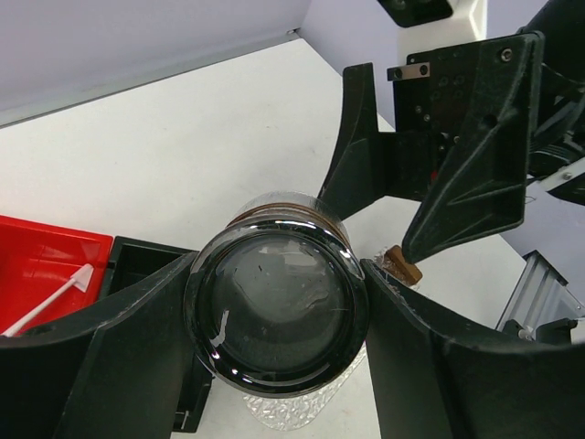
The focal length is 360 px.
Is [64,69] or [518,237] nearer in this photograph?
[64,69]

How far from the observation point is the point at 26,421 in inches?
2.19

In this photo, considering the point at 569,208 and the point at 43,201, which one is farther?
the point at 569,208

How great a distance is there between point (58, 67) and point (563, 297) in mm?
1001

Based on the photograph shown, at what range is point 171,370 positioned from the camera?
110 millimetres

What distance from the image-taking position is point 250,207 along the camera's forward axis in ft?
0.457

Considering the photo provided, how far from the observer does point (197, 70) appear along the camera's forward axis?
2.138ft

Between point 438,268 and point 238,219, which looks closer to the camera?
point 238,219

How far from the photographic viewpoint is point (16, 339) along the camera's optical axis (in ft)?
0.208

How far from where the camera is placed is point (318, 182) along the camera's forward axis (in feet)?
2.071

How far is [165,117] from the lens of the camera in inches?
22.67

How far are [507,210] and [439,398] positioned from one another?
0.175 m

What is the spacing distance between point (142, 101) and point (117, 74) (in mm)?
66

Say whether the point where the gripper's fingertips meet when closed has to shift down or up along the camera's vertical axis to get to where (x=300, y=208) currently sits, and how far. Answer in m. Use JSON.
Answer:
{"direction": "up", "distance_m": 0.023}

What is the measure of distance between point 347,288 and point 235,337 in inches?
1.68

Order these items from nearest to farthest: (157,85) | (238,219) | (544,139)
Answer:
1. (238,219)
2. (544,139)
3. (157,85)

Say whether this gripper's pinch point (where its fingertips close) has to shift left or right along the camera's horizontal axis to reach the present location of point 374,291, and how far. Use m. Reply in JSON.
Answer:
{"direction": "right", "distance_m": 0.032}

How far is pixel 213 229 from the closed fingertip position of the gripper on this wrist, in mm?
379

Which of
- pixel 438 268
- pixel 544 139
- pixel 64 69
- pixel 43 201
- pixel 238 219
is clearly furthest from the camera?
pixel 438 268

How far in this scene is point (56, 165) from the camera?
471 millimetres

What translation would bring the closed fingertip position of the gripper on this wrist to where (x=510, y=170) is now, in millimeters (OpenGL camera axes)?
(125, 46, -45)

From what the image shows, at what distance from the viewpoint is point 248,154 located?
1.979 feet

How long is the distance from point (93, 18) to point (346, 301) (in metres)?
0.551

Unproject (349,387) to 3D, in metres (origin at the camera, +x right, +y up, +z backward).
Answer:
(0.079, -0.218, -0.477)

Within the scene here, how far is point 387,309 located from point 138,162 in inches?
19.68

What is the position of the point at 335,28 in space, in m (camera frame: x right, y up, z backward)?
(0.100, 0.439, -0.805)

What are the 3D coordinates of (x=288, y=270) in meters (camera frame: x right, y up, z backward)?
(-0.001, -0.016, -0.123)
